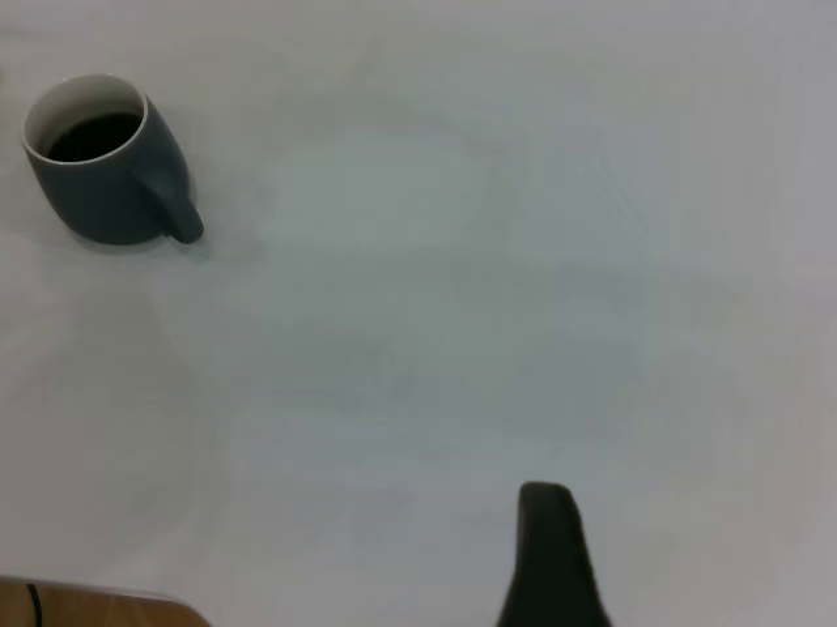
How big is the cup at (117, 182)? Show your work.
Physical size ≈ 12.0 cm
Edge pixels: (67, 81), (146, 240)
Size in pixels = √((146 − 67)² + (240 − 81)²) = 178 px
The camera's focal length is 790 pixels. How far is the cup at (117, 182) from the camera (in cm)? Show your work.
Depth = focal length × physical size / size in pixels = 790 × 12.0 / 178 = 53.3 cm
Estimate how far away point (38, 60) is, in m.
0.67
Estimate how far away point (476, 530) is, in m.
0.48
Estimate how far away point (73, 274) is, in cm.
56.9
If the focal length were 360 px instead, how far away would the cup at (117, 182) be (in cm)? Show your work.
Depth = focal length × physical size / size in pixels = 360 × 12.0 / 178 = 24.3 cm
